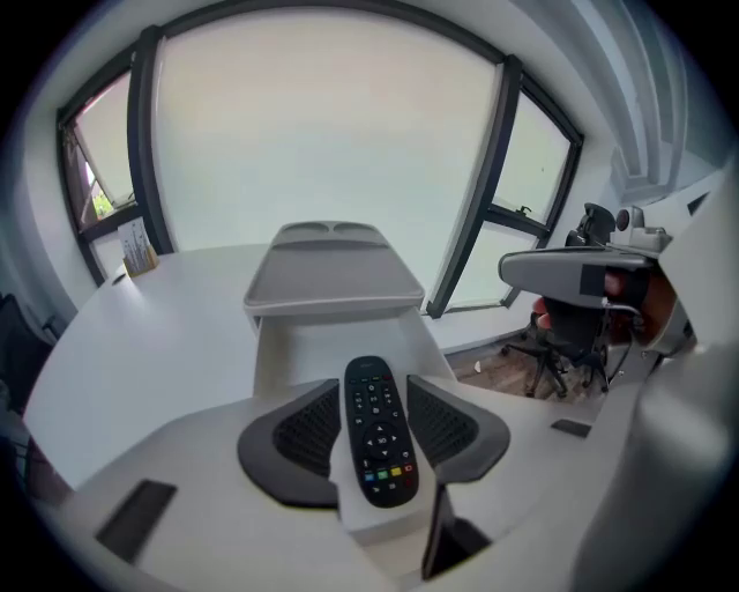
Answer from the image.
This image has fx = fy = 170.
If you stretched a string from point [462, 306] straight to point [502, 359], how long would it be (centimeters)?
~54.0 centimeters.
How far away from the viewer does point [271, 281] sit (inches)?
~7.2 inches.
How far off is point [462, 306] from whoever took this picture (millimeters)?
~1395 millimeters.
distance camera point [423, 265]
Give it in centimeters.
~106.7 centimeters.
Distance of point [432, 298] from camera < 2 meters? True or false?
True.
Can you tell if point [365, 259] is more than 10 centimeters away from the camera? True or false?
True.
